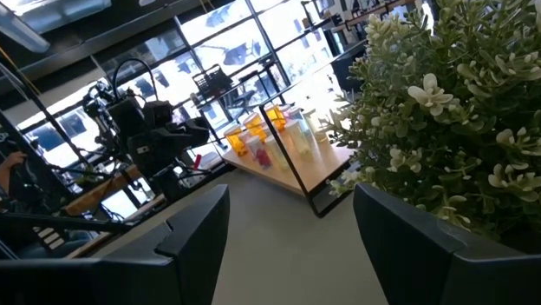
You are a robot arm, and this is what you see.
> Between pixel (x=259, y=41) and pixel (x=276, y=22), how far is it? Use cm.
roughly 33.3 cm
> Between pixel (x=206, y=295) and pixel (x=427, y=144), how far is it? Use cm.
roughly 14.2 cm
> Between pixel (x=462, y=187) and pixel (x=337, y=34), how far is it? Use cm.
roughly 363.0 cm
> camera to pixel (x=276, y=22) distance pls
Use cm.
That's 383.3 cm.
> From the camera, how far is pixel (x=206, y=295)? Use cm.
Roughly 8.0 cm from the viewpoint.
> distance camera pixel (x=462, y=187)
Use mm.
The depth is 151 mm.
